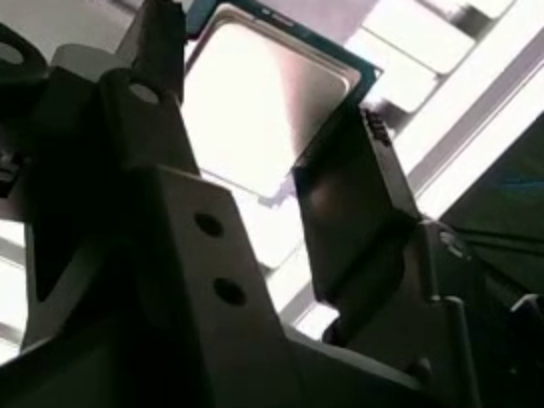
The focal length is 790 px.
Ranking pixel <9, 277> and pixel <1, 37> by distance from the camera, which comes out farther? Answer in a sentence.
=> Pixel <9, 277> is further.
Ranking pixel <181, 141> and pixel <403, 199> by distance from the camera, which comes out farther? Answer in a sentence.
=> Pixel <403, 199> is further.
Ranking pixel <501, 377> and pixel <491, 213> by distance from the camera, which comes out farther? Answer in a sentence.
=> Pixel <491, 213> is further.
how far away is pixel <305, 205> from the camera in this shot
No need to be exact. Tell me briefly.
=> About 15 centimeters from the camera.
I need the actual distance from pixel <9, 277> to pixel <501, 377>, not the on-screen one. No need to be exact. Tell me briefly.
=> 24 centimeters
